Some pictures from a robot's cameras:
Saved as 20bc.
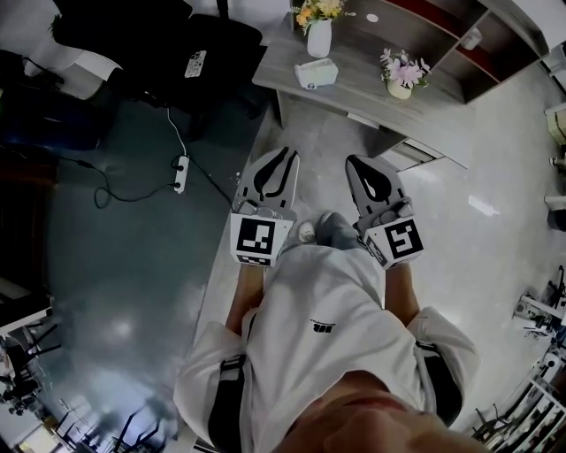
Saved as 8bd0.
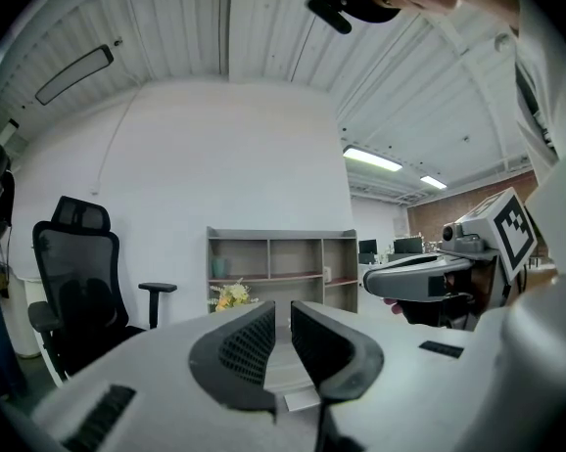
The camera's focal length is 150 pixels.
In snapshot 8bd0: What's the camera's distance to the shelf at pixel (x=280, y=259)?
88.3 cm
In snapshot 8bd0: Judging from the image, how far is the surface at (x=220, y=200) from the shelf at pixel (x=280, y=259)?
51.1 cm
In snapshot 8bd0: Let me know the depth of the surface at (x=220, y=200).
85.4 cm
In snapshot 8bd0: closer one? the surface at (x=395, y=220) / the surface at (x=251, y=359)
the surface at (x=251, y=359)
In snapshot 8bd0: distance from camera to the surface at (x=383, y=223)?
465.9 cm
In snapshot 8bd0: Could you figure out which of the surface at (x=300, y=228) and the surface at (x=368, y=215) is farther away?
the surface at (x=368, y=215)
